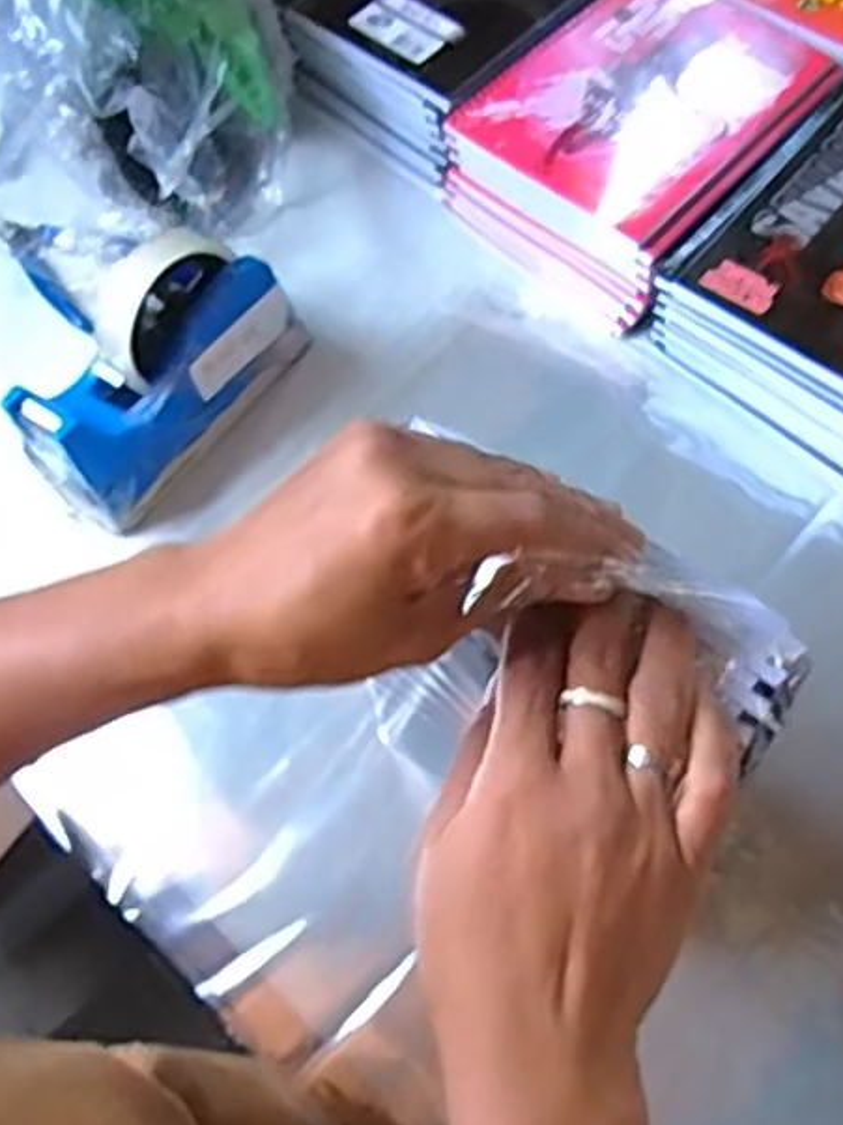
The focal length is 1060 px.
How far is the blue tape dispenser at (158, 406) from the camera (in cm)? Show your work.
Edges: (265, 263), (50, 486)
True size ≈ 16.6 cm
Size in pixels = sqrt((265 - 50)^2 + (486 - 263)^2) = 310 px
Depth = focal length * true size / size in pixels = 1060 * 16.6 / 310 = 56.8 cm
